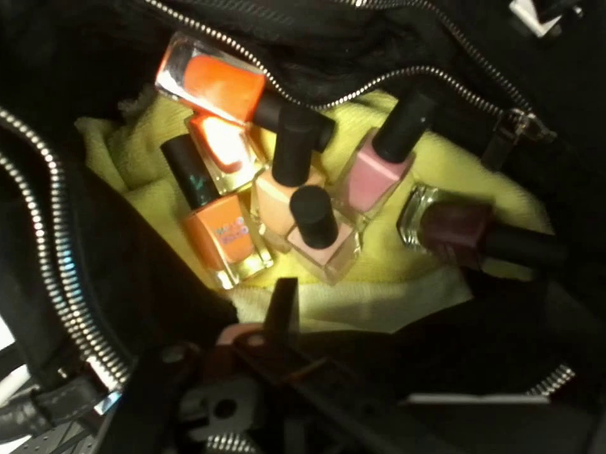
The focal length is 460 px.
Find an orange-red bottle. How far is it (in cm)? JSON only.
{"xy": [231, 251], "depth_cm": 24.1}
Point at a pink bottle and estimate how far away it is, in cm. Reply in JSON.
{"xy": [380, 161], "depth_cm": 20.9}
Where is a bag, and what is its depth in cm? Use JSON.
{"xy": [49, 58], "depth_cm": 17.3}
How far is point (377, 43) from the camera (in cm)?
20.1
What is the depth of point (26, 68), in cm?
16.5
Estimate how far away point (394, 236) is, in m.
0.246
